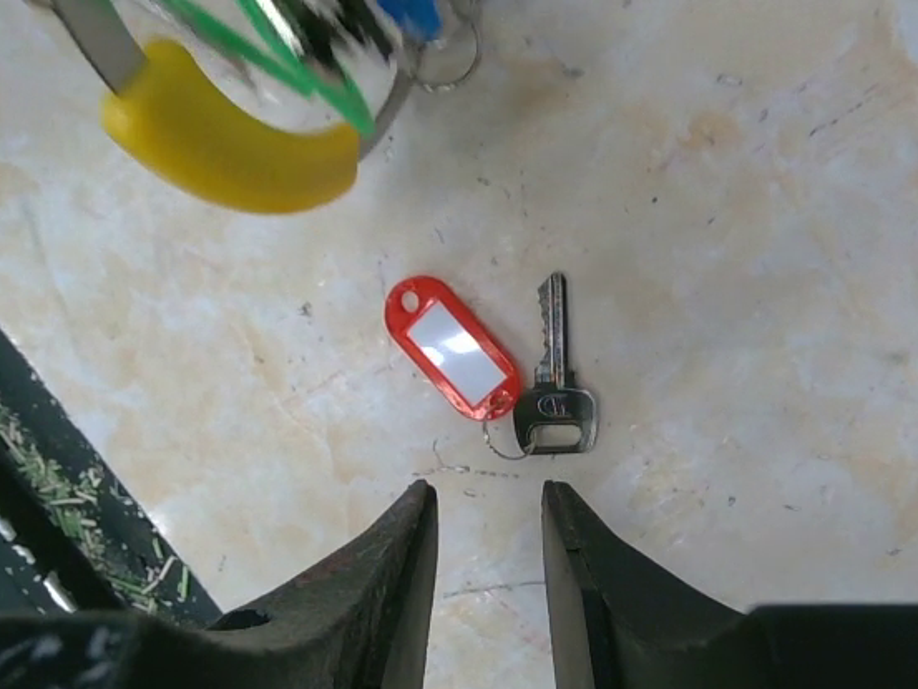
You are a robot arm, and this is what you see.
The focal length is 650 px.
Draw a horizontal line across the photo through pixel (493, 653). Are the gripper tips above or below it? The gripper tips appear above pixel (493, 653) in the photo.
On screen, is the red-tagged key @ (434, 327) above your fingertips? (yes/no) Yes.
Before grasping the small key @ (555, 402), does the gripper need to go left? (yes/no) No
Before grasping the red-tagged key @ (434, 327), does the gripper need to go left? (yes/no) Yes
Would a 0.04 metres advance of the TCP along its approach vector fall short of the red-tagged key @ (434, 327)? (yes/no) Yes
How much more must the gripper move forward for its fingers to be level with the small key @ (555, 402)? Something like 4.3 centimetres.
